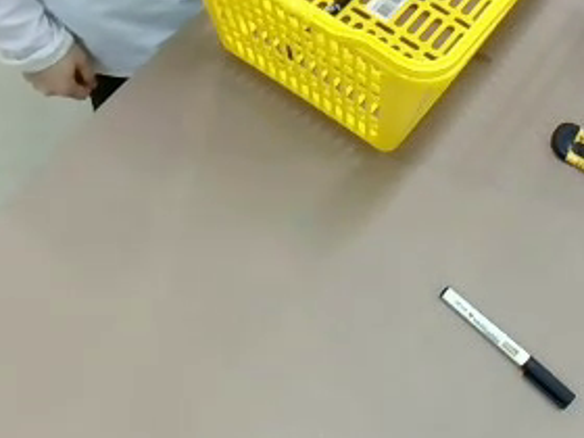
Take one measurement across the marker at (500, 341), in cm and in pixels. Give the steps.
Real size ≈ 13.9 cm
Endpoints: (443, 290), (571, 404)
Apparent size = √((571 - 443)² + (404 - 290)²) = 171 px
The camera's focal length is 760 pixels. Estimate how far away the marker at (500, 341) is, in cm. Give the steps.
Distance = focal length × real size / apparent size = 760 × 13.9 / 171 = 61.8 cm
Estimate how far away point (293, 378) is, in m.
0.582
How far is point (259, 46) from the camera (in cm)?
59.9
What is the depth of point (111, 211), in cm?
62.6
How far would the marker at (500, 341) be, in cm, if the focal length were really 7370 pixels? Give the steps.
Distance = focal length × real size / apparent size = 7370 × 13.9 / 171 = 599.1 cm
